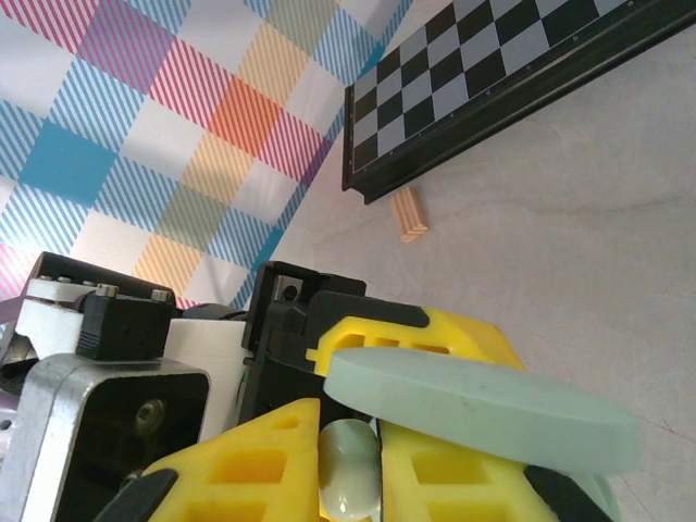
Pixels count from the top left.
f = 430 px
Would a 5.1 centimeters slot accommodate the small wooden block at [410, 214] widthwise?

yes

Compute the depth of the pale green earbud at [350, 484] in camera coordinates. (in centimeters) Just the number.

8.9

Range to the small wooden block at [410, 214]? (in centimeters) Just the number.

45.8

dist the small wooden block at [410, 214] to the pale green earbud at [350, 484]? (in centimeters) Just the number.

38.9

